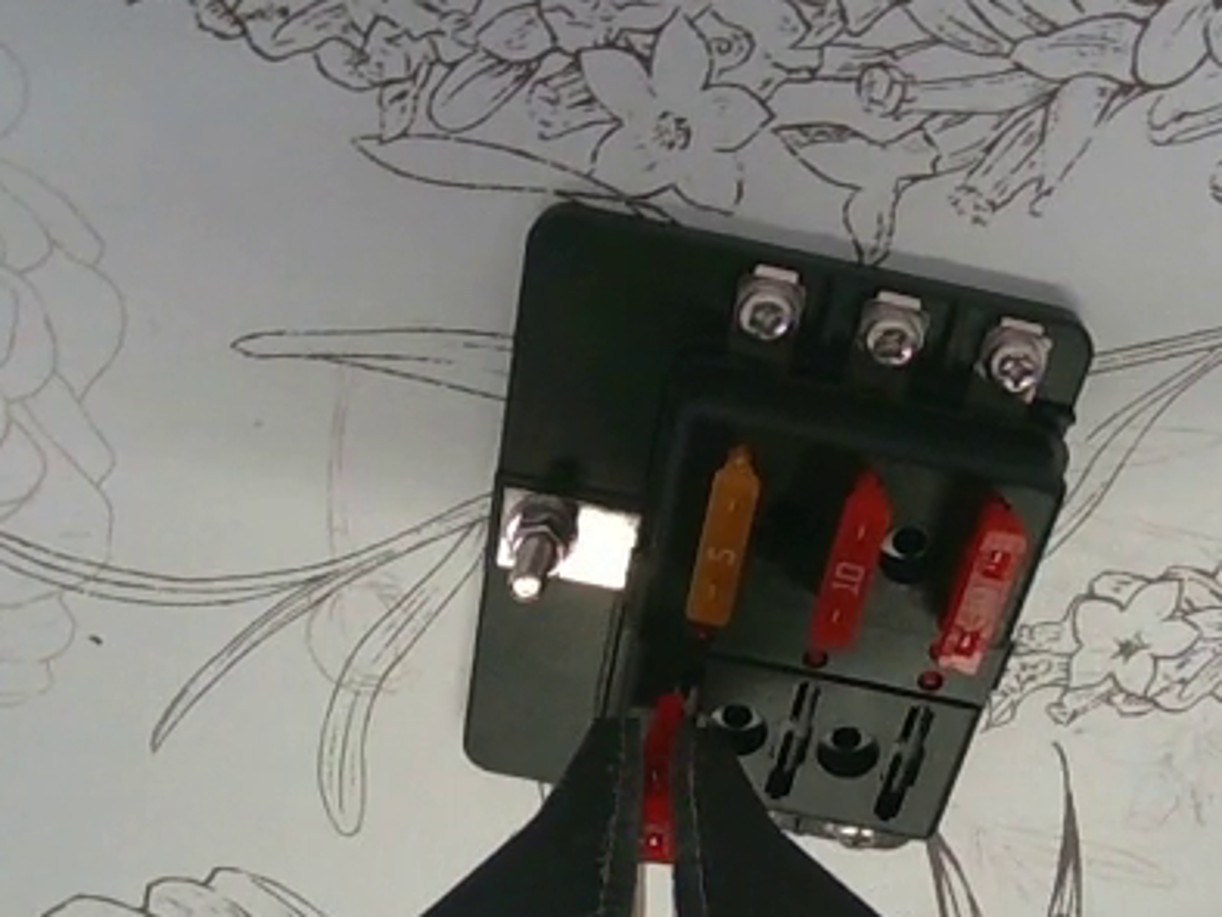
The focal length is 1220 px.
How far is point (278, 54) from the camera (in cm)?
14.3
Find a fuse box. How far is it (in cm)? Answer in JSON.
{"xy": [782, 470], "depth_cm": 14.3}
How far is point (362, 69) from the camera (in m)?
0.144
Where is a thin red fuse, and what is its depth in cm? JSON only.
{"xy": [996, 551], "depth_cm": 14.0}
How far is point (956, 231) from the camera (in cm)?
14.7
